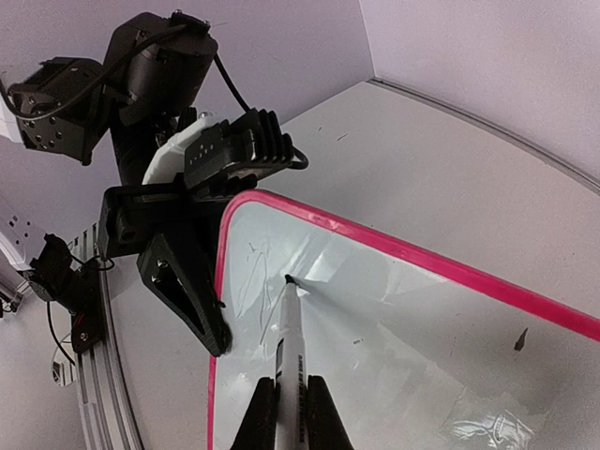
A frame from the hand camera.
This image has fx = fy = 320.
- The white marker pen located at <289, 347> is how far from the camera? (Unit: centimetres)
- 10.3 centimetres
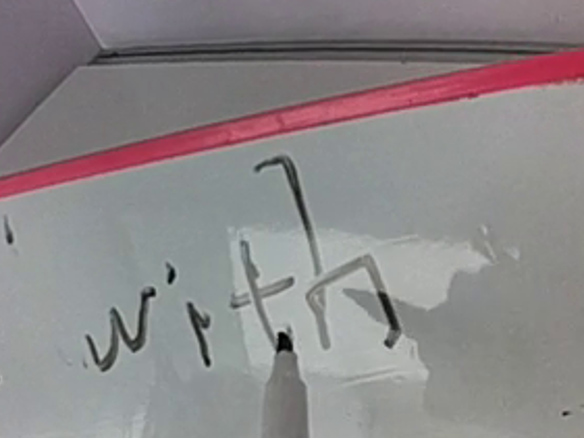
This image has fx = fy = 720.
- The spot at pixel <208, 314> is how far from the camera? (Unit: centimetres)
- 17.2 centimetres
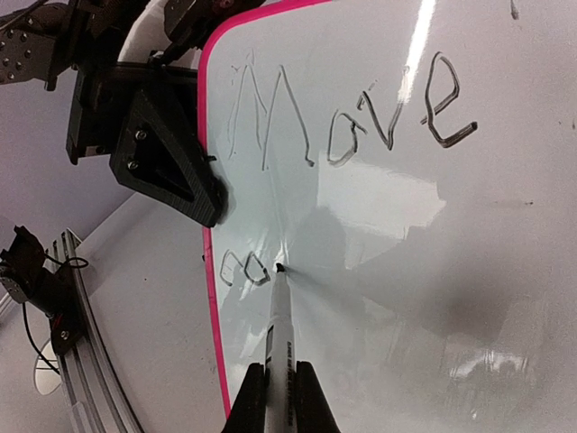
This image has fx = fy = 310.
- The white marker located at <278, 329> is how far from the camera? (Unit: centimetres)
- 11.4 centimetres
